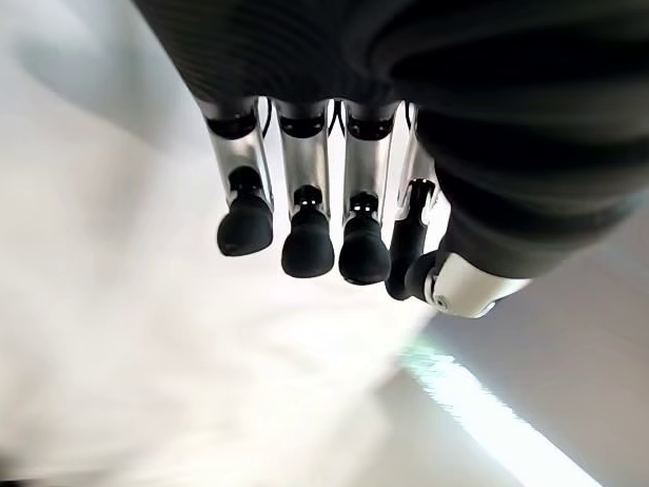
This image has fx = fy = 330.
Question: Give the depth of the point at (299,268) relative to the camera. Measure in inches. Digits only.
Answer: 4.8

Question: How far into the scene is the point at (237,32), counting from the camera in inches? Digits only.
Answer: 2.6

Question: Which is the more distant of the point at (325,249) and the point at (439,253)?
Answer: point at (325,249)

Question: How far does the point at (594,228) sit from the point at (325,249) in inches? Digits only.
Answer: 3.2

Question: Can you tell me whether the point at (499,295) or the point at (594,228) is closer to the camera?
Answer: point at (594,228)

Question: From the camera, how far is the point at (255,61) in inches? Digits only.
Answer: 2.8

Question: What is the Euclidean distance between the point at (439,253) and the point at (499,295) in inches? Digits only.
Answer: 0.8

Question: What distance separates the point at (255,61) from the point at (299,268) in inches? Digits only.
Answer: 2.7

